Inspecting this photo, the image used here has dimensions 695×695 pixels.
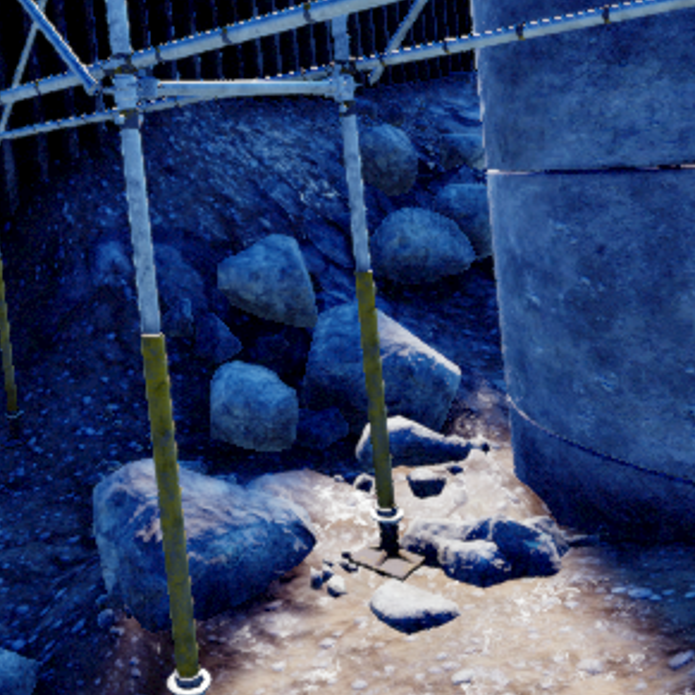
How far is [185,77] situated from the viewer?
1106cm

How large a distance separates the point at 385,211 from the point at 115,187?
12.9 feet

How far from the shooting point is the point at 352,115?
398 centimetres

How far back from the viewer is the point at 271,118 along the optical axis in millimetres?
11929

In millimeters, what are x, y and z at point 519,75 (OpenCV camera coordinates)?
(947, -1552, 4388)

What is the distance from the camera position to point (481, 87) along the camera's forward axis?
4.98m

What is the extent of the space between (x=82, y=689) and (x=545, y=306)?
3140 millimetres

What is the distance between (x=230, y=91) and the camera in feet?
10.7

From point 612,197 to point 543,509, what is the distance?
1954 millimetres

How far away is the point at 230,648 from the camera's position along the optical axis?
162 inches

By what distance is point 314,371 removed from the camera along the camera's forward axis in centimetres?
677

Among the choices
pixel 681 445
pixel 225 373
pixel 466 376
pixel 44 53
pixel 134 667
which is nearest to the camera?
pixel 134 667

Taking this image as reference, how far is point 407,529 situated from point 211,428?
98.7 inches

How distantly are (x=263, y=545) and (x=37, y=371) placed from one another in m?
4.29

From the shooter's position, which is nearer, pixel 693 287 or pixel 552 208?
pixel 693 287

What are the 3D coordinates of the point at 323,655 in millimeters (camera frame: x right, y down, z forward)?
(-164, 1367, 3928)

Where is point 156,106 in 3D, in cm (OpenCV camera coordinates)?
(-126, -160, 478)

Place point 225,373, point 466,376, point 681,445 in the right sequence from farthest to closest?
1. point 466,376
2. point 225,373
3. point 681,445

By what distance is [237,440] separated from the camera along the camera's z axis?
6692 millimetres

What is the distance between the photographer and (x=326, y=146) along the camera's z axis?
12.0m

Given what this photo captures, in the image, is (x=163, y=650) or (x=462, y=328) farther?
(x=462, y=328)

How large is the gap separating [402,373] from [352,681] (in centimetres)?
306

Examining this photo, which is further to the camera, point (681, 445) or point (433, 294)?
point (433, 294)
